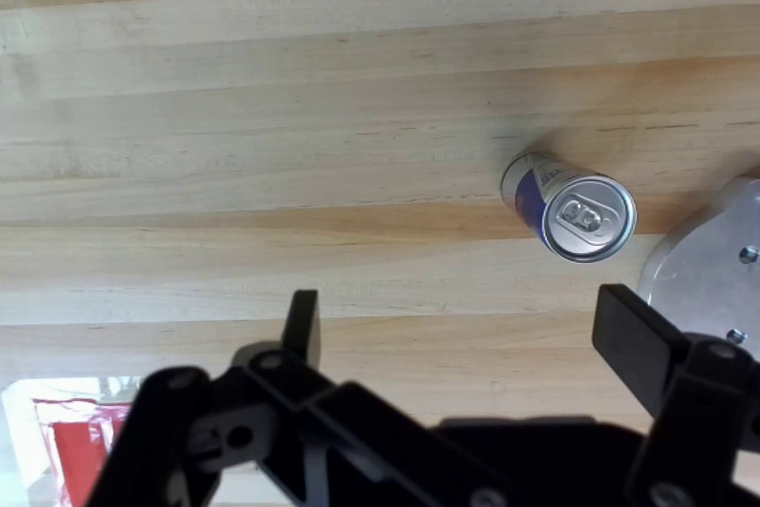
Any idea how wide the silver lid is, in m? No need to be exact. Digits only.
0.05

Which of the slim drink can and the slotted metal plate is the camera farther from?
slotted metal plate

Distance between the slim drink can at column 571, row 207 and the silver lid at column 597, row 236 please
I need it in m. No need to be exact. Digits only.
0.02

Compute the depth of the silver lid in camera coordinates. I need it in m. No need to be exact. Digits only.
0.29

